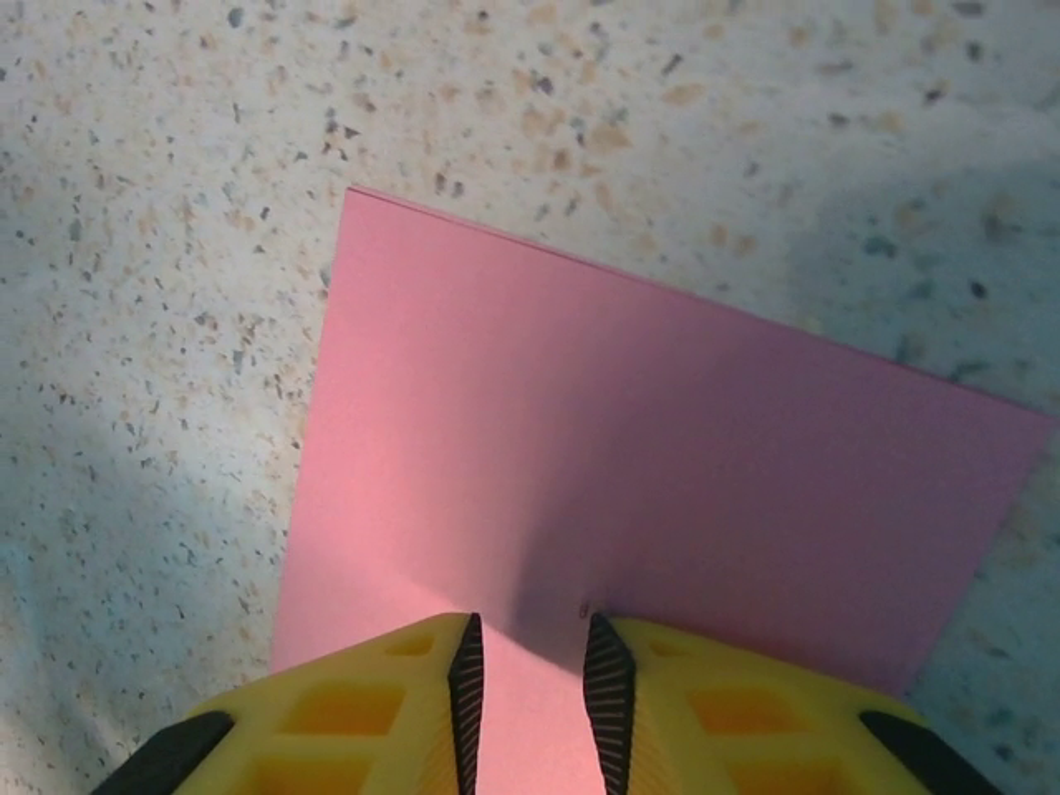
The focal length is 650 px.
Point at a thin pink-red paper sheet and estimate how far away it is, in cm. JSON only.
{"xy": [550, 434], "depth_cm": 9.1}
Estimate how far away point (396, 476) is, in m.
0.105
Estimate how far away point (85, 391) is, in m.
0.144
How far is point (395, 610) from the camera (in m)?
0.110
